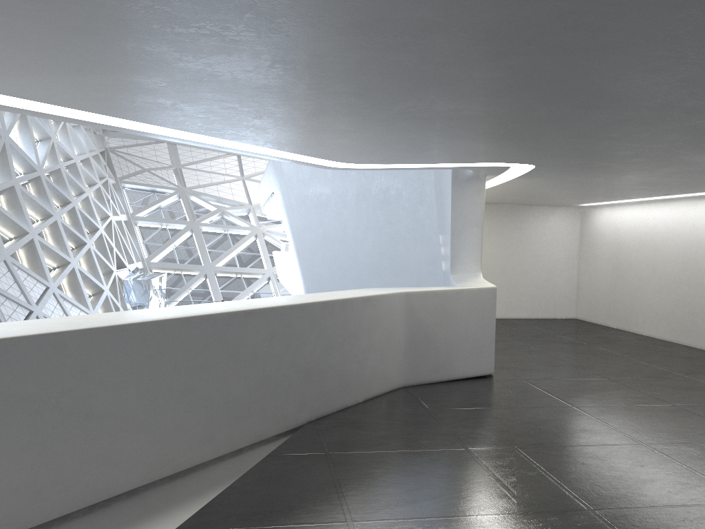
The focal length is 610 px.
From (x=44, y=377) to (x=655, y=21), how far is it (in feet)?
17.8

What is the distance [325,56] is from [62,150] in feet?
128

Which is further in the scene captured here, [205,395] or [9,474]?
[205,395]

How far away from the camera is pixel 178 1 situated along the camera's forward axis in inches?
135

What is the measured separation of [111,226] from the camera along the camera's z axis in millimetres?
42231

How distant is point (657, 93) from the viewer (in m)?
5.48

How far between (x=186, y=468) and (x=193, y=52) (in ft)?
14.7

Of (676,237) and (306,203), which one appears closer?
(676,237)

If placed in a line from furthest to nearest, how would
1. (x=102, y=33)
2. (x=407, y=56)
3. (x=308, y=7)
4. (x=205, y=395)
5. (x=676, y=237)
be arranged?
1. (x=676, y=237)
2. (x=205, y=395)
3. (x=407, y=56)
4. (x=102, y=33)
5. (x=308, y=7)

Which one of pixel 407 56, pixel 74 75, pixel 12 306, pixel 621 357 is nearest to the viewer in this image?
pixel 407 56

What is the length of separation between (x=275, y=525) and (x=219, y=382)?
2.08 metres

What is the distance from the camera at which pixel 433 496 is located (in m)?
6.10

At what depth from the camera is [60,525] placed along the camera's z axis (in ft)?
18.1

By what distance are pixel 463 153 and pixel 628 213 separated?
37.9ft

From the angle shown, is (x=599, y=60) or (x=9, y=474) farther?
(x=9, y=474)

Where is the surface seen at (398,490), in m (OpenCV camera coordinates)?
(0.47, 2.30, 6.22)

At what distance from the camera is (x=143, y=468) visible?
6.22m

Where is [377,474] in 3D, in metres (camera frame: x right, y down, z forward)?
(0.27, 2.28, 6.64)

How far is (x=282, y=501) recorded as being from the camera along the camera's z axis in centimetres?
590

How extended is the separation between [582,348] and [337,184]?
365 inches

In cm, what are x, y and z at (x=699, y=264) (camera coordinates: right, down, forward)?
(883, 1, 1552)

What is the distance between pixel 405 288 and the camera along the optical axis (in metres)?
11.2

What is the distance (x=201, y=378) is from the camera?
268 inches
